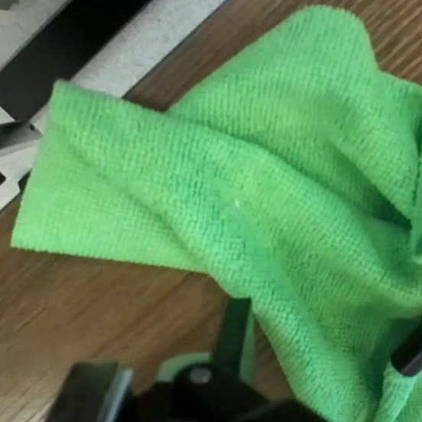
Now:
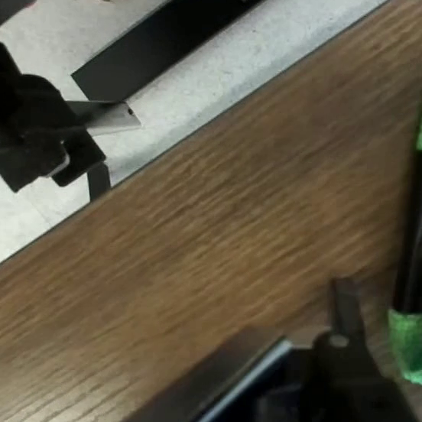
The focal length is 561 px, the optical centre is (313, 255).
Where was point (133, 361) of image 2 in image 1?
[52, 346]
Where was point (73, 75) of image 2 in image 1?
out of view
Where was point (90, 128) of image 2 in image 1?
out of view
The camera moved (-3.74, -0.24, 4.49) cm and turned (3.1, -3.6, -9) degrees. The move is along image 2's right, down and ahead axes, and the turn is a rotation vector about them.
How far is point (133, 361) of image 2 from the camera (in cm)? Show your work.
Same point in image 1: (52, 346)
Lens distortion: small
Without the rotation = (52, 346) rotated by (-3.1, 3.6, 9) degrees = (79, 336)
Parallax in x = 79 - 133 = -54 px
Pixels from centre = 79 - 313 = -234 px
Depth = (focal length · move right - pixels from centre · move ahead) / parallax = (561 · (-3.74) - (-234) · 4.49) / (-54) = (-2098.14 - (-1050.66)) / (-54) = -1047.48 / (-54) = 19.4 cm
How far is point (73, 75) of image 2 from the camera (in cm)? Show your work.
Same point in image 1: out of view, so can't triangulate
Depth by eye ≈ 87.7 cm
